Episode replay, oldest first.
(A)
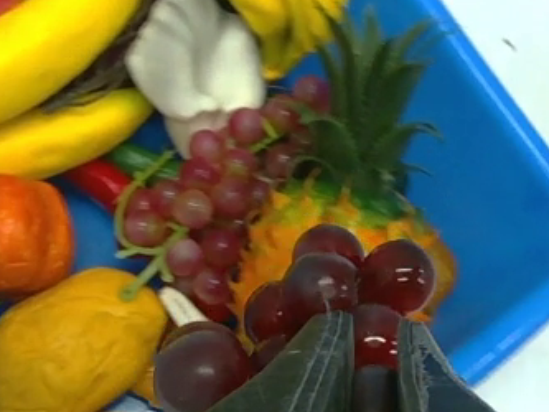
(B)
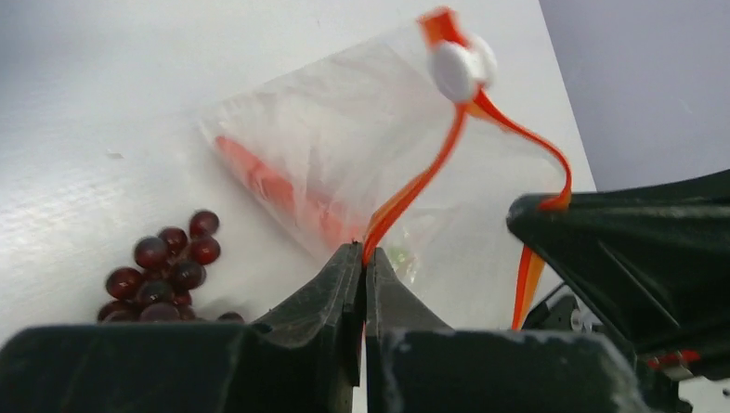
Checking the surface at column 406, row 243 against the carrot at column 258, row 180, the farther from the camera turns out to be the surface at column 406, row 243.
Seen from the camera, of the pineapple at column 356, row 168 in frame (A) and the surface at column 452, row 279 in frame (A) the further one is the surface at column 452, row 279 in frame (A).
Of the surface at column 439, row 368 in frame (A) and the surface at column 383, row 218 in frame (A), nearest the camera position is the surface at column 439, row 368 in frame (A).
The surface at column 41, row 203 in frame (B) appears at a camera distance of 0.252 m.
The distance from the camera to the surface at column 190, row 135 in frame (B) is 0.304 m.
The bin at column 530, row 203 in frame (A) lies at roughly 0.360 m from the camera.
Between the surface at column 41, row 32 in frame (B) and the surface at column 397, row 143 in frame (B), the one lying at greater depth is the surface at column 397, row 143 in frame (B).
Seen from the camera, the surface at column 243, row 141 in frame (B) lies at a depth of 0.324 m.
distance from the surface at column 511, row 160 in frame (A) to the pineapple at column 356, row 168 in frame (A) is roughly 0.088 m
